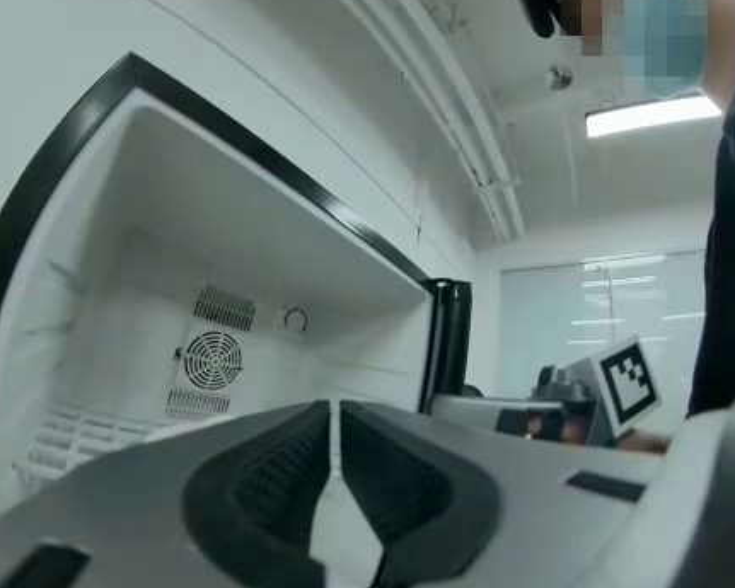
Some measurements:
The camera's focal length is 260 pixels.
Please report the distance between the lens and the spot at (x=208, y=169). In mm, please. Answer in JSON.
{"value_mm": 149}

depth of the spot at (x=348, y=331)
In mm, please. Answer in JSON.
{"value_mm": 411}

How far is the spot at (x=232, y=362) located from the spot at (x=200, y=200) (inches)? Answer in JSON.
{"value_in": 9.0}

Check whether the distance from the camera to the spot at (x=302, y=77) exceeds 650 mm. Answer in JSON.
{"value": true}

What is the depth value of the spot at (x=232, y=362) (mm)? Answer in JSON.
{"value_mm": 322}

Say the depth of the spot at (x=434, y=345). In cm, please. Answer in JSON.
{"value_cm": 33.8}

